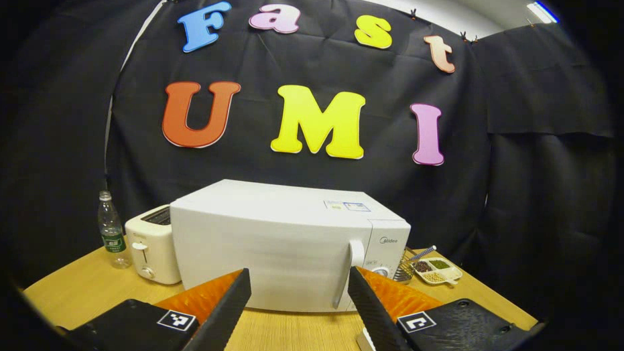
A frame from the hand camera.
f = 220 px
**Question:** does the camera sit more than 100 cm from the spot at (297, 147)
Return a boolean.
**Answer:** False

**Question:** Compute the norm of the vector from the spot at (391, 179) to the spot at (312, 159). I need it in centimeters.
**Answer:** Approximately 30.8 cm.

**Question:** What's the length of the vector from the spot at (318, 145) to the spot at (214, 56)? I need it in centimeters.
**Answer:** ~58.4 cm

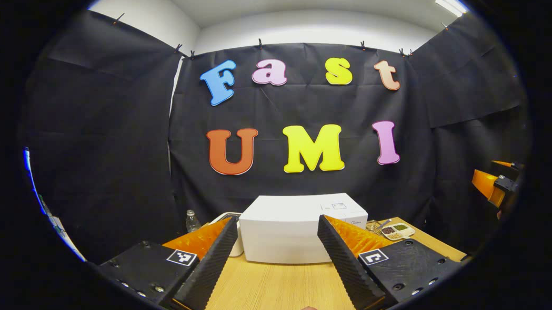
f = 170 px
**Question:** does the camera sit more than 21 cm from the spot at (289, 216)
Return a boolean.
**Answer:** True

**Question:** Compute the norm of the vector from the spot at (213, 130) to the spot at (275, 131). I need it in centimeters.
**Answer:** Approximately 36.7 cm.

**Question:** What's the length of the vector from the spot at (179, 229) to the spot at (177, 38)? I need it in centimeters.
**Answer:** ~198.7 cm

